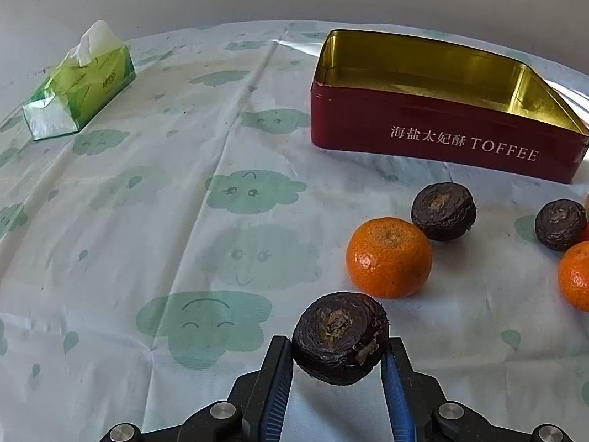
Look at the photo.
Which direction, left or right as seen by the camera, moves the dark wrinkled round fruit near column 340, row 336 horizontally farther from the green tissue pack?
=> right
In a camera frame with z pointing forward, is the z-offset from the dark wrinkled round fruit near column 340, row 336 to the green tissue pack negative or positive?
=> positive
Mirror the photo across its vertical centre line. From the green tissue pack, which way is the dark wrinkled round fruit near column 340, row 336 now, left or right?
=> left
